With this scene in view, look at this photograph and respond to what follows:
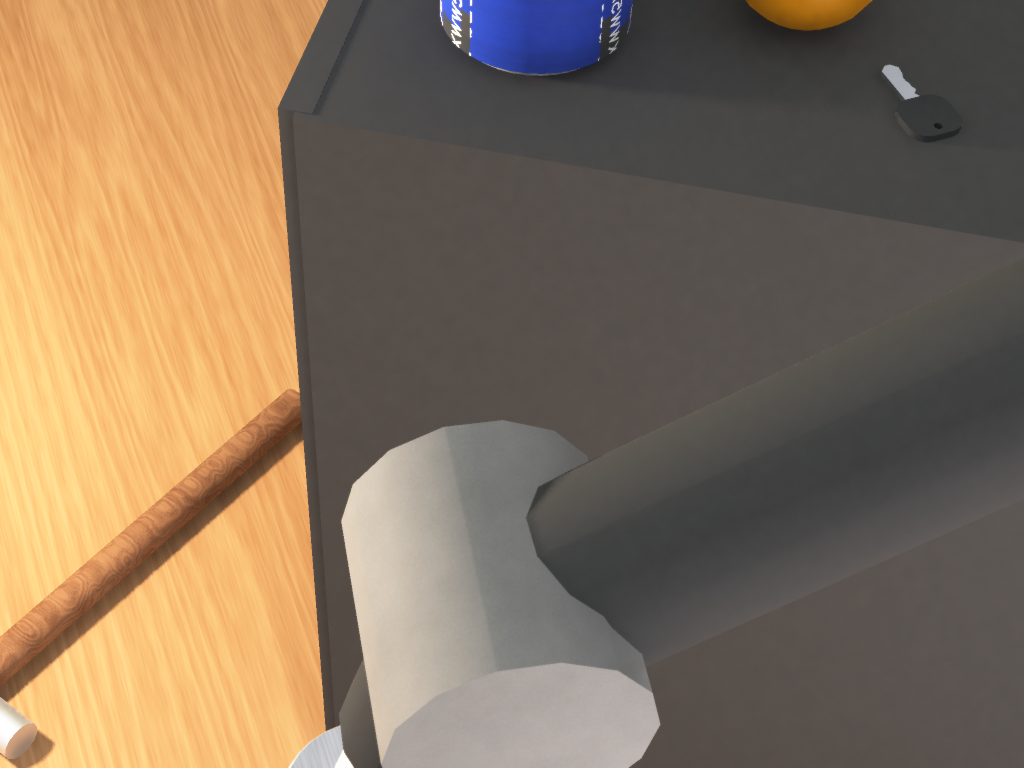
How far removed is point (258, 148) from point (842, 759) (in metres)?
0.772

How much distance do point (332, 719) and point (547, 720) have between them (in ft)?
2.146

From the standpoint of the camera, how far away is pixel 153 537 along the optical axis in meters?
1.323

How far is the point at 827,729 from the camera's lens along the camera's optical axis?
1.088 m

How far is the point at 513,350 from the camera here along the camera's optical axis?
913mm

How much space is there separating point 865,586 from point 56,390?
2.277ft

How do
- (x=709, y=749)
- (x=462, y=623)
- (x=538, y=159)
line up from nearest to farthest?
(x=462, y=623), (x=538, y=159), (x=709, y=749)

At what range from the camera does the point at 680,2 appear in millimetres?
896

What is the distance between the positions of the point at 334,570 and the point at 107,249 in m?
0.549

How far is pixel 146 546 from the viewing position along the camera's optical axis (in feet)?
4.327

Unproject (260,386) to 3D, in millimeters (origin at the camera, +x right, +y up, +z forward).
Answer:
(-188, -2, 1444)

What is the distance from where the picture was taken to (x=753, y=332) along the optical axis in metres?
0.869

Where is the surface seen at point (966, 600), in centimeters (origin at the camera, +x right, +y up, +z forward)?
(23.0, -11.0, 97.6)

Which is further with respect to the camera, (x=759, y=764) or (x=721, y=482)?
(x=759, y=764)

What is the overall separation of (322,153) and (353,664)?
403mm

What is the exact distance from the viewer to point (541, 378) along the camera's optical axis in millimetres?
923

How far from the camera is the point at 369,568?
0.598m

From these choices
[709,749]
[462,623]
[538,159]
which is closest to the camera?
[462,623]

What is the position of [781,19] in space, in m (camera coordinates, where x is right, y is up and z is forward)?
(0.121, 0.163, 0.864)

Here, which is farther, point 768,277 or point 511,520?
point 768,277

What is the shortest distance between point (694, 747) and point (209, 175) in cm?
70.2

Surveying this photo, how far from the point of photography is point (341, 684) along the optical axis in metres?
1.167

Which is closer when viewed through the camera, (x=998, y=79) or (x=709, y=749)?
(x=998, y=79)
